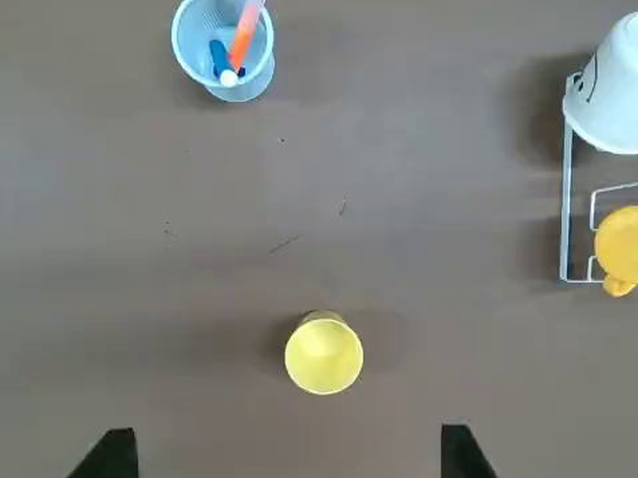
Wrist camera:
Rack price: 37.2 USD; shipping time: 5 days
Say the depth of point (522,8). Report lengths in cm. Leave out the unit.
55.0
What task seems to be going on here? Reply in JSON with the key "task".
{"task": "placing cups on a rack"}
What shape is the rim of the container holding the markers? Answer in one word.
Round
Depth to the yellow cup at (323,355), please. Report lengths in cm. Leave out the unit.
53.1
How far away does point (568,110) sit from the point where this was shot? Report lengths in cm. Leave out the unit.
48.3
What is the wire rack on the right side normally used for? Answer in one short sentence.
It is normally used for holding or drying cups and dishes.
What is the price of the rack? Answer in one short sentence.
The rack costs 37.2 USD.
